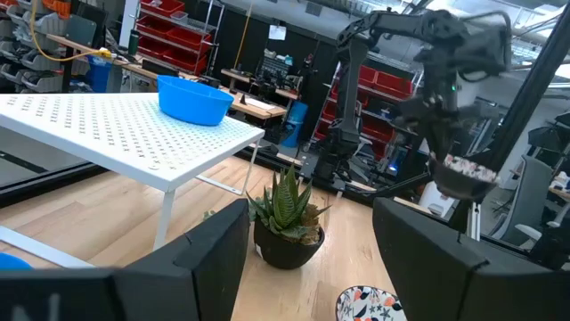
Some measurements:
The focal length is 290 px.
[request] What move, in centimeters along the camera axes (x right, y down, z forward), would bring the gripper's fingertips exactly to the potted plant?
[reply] (-0.9, 6.5, 25.2)
